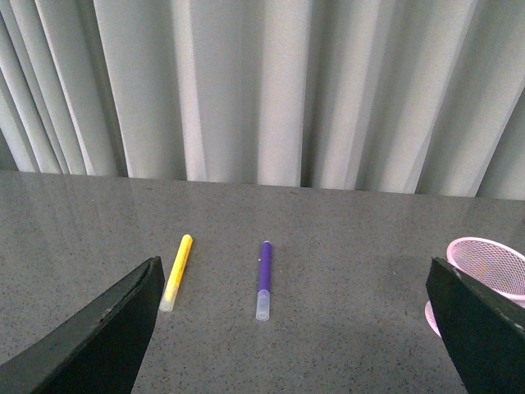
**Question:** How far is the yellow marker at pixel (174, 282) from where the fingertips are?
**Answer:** About 34.8 cm.

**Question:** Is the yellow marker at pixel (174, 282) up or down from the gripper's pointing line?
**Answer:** Down.

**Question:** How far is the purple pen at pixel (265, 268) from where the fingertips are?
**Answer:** About 35.4 cm.

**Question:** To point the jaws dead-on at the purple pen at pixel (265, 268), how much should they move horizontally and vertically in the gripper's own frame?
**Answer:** 0.4 cm to the left; 23.4 cm down.

